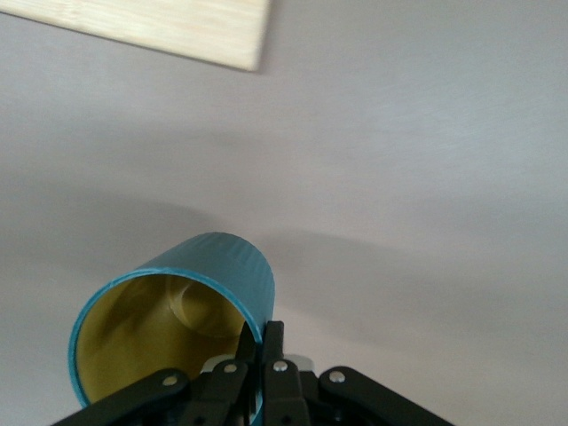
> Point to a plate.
I can't tell, because I don't see any plate.
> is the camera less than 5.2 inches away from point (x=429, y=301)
No.
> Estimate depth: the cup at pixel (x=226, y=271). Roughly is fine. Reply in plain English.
Seen from the camera, the cup at pixel (x=226, y=271) lies at a depth of 6 inches.
